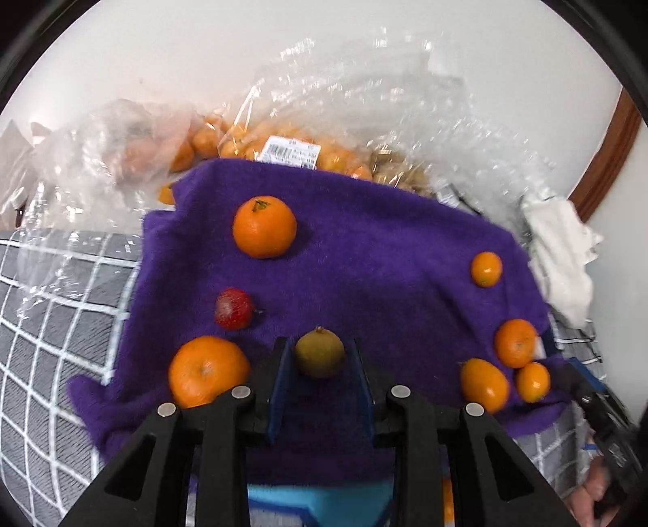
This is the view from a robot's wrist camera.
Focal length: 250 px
the spot at (482, 190) depth beyond the spot at (446, 338) (centimetres)	11.9
real distance the spot at (372, 471) to the spot at (353, 279) (centimetres)	12.7
nearest pick (the spot at (372, 471), the spot at (404, 130))	spot at (372, 471)
